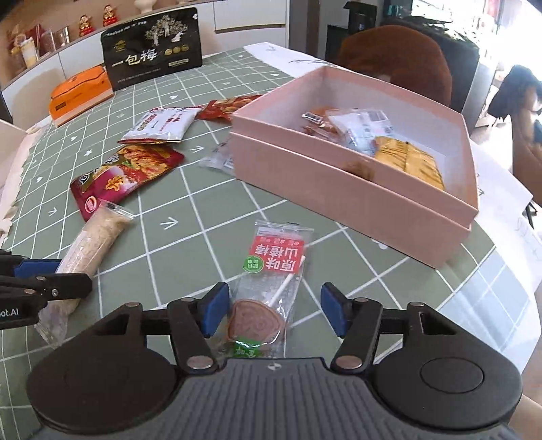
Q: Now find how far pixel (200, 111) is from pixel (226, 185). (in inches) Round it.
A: 6
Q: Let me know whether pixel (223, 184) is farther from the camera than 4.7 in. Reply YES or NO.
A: YES
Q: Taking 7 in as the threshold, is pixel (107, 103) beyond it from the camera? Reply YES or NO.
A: YES
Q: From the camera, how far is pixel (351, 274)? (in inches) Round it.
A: 7
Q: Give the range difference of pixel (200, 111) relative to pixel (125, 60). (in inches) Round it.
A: -4
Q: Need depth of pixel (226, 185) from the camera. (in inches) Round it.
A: 9
